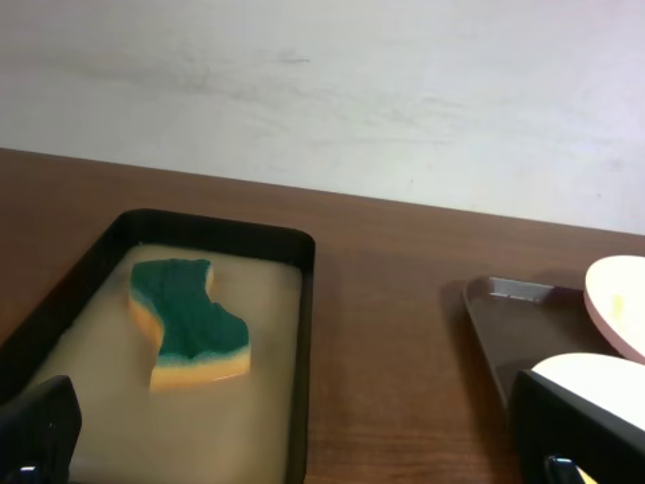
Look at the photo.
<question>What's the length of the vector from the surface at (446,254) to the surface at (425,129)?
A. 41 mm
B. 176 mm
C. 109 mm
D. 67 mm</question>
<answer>B</answer>
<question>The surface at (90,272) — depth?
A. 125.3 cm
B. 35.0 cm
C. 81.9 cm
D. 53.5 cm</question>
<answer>B</answer>
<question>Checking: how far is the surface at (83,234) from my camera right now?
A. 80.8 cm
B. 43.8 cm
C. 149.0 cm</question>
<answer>B</answer>
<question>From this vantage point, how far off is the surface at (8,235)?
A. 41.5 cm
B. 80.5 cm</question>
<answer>A</answer>
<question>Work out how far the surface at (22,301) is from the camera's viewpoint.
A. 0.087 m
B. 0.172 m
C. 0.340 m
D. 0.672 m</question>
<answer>C</answer>
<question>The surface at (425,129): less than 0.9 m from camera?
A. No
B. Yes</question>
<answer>B</answer>
